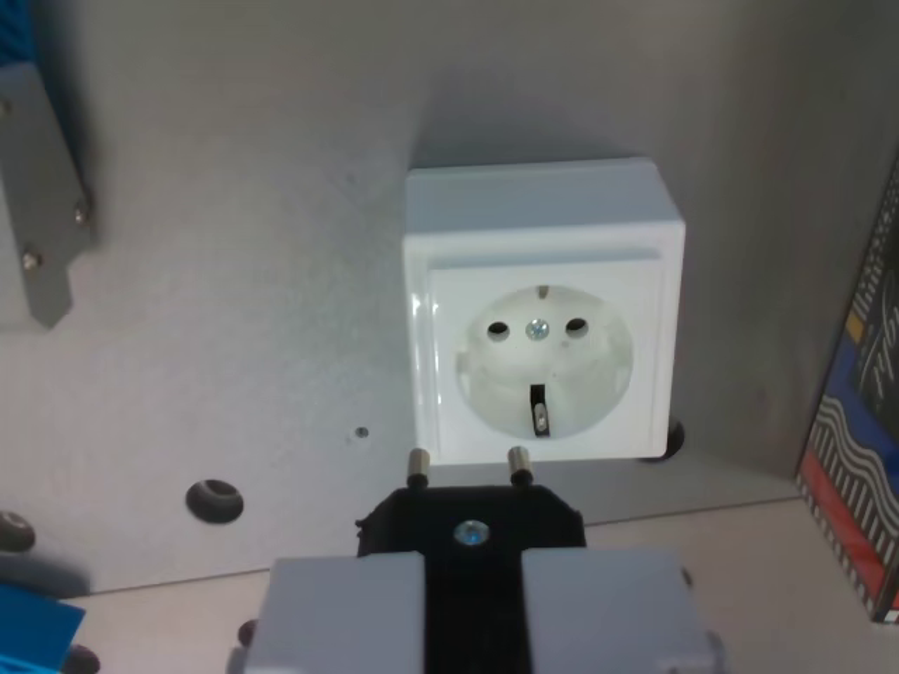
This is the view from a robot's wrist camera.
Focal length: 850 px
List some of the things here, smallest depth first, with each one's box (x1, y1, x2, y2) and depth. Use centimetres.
- white power socket: [405, 159, 684, 465]; 20.1 cm
- gray metal bracket: [0, 63, 91, 333]; 20.4 cm
- colorful patterned box: [796, 161, 899, 623]; 23.4 cm
- blue plastic part: [0, 584, 84, 674]; 27.5 cm

